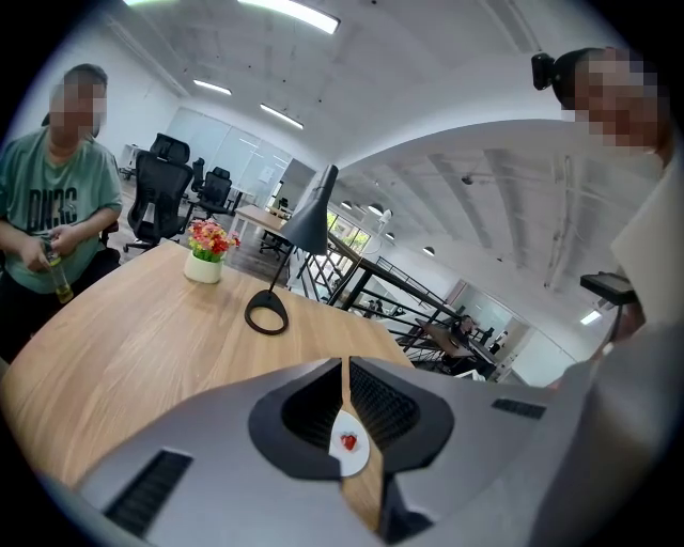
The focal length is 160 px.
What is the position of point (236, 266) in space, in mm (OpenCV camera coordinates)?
(-1471, -111, 1978)

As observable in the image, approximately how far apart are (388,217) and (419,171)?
3.186 meters

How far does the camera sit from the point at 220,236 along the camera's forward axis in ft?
1.314

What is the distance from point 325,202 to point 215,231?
1.104ft

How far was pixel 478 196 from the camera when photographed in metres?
2.562

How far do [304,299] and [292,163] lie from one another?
5.231m

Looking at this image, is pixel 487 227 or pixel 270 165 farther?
pixel 270 165

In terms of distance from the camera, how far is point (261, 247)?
2838 millimetres

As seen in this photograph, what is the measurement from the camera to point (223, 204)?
8.027 ft

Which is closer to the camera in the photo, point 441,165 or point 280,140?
point 441,165

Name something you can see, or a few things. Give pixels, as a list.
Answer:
- strawberry (348, 440)

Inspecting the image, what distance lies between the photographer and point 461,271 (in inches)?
187.26

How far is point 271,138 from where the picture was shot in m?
3.521

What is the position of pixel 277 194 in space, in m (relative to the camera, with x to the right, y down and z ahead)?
(-2.126, -2.552, 4.638)

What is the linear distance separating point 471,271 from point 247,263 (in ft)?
20.055

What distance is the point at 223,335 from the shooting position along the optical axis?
333 millimetres

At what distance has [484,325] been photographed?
14.019 ft

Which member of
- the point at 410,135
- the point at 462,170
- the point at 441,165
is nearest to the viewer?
the point at 410,135
